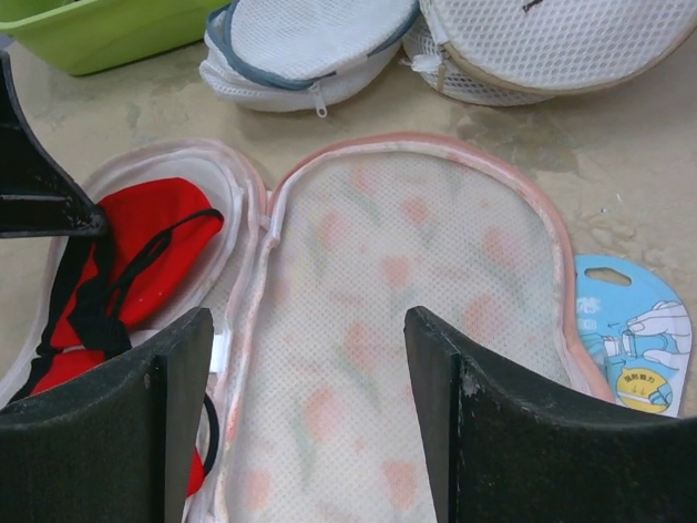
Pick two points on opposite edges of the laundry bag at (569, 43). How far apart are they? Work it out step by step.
True span ~ 13.1 cm
Endpoints: (437, 43), (680, 43)
Span in the image = 680 - 437 = 243 px
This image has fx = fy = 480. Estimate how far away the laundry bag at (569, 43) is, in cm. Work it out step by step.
Distance from the camera = focal length * true span / span in the image = 480 * 13.1 / 243 = 25.9 cm
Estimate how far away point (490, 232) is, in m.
0.290
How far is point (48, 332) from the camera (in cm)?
31.4
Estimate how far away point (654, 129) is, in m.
0.295
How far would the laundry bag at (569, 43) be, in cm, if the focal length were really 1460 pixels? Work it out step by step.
Distance from the camera = focal length * true span / span in the image = 1460 * 13.1 / 243 = 78.7 cm
